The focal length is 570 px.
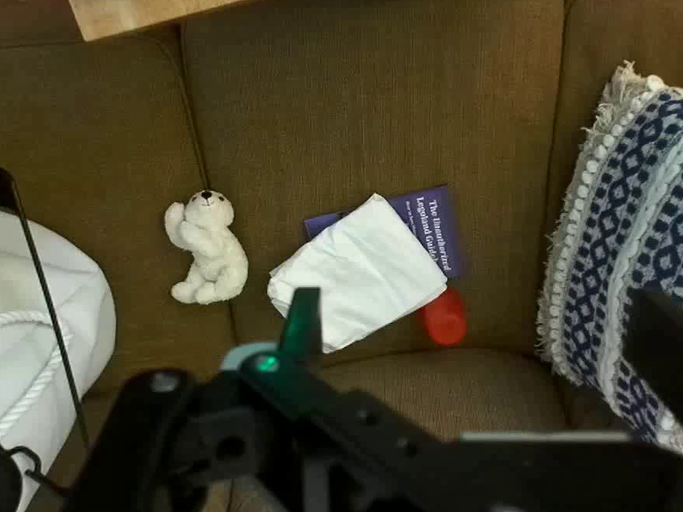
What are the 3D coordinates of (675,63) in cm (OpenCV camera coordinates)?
(47.7, -27.5, 79.2)

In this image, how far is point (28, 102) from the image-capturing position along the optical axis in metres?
0.831

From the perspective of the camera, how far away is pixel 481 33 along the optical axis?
0.778m

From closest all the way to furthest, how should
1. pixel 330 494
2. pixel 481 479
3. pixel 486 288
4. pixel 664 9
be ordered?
pixel 481 479
pixel 330 494
pixel 664 9
pixel 486 288

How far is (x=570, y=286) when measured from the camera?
80.7 centimetres

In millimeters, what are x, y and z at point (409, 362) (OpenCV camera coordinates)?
(117, 182, 966)

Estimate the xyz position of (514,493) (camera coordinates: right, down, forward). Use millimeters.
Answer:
(23, 31, 74)

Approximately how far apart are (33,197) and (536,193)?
76.7 centimetres

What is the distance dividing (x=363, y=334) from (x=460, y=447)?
861 millimetres

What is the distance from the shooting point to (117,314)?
37.47 inches

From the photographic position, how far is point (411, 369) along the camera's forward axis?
0.953m

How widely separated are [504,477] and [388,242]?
79.2 cm

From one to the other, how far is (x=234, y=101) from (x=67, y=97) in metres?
0.238

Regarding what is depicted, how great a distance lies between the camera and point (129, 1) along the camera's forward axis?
1.917 feet

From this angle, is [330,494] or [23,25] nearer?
[330,494]

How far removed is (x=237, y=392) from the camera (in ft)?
0.373

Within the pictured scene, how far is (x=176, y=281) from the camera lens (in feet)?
3.052

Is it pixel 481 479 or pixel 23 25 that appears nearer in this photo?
pixel 481 479

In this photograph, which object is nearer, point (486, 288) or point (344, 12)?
point (344, 12)

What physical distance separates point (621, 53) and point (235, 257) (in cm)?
63.9

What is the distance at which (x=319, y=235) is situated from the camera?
2.937ft

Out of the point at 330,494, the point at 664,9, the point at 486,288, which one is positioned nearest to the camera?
the point at 330,494

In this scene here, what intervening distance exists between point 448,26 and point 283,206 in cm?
35.5
